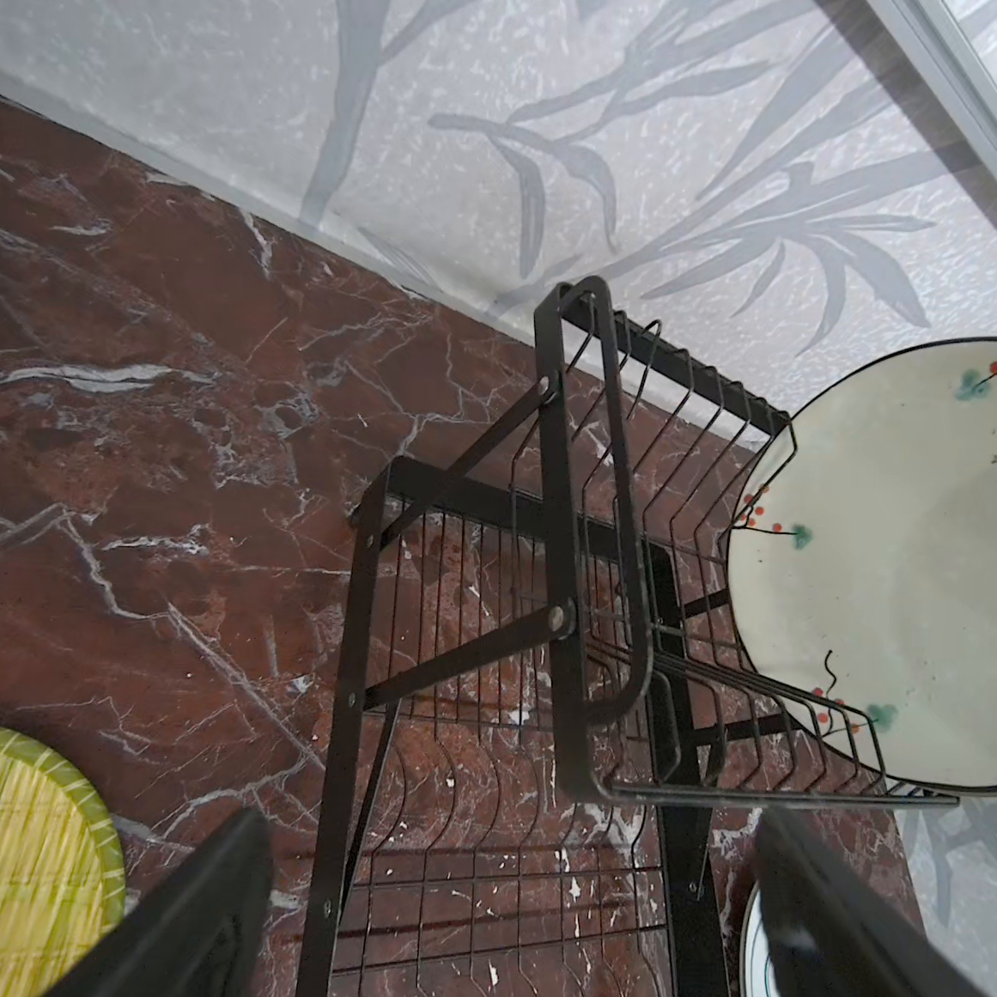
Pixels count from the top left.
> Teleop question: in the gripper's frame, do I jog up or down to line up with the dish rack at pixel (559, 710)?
down
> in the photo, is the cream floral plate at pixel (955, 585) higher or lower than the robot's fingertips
higher
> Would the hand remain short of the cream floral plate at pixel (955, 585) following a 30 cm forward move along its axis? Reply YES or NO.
NO
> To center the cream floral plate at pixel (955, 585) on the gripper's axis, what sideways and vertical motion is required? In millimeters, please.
right by 219 mm, down by 71 mm
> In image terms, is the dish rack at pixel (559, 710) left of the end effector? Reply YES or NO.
NO
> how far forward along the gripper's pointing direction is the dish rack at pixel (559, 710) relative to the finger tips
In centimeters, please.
8.2 cm
